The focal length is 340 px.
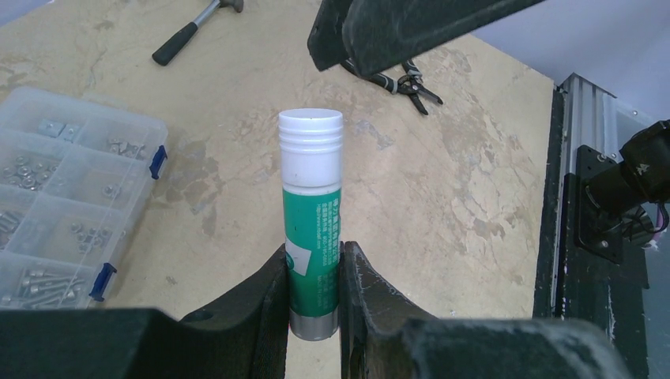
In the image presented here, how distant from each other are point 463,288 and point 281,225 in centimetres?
22.0

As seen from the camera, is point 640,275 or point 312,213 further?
point 640,275

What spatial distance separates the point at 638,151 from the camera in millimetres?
430

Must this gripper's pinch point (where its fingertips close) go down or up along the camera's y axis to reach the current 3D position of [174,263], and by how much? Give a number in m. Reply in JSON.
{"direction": "down", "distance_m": 0.043}

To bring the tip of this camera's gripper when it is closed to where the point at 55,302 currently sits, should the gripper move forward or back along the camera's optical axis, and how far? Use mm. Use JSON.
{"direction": "forward", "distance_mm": 98}

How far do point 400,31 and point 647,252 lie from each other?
2.020 ft

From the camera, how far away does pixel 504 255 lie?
1.406 feet

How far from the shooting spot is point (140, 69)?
0.41 m

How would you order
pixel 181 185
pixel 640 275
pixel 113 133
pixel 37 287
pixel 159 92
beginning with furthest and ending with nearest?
pixel 640 275
pixel 159 92
pixel 181 185
pixel 113 133
pixel 37 287

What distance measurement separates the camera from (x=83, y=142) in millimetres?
312

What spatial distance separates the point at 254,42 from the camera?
0.48m

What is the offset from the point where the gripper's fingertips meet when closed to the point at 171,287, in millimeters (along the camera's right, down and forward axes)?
(-147, 63, 160)

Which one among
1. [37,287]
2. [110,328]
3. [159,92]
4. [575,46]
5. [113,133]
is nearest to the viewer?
[110,328]

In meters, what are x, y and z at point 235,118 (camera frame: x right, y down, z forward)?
(-0.129, -0.090, 0.414)

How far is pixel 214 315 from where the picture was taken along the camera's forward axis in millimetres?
75

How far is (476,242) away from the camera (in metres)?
0.42

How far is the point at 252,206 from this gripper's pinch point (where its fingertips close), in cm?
23.5

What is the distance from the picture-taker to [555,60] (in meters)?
0.67

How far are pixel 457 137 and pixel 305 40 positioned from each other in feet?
0.89

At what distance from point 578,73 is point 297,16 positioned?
0.56 metres

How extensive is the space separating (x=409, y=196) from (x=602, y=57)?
520 millimetres

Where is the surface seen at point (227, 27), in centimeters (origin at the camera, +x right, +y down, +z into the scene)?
(-16.1, -23.7, 48.3)

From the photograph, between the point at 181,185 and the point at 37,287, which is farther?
the point at 181,185

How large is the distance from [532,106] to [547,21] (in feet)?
0.56

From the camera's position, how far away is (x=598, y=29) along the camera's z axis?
0.60m

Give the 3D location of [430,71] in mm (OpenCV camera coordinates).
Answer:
(150, -202, 564)

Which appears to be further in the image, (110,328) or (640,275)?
(640,275)
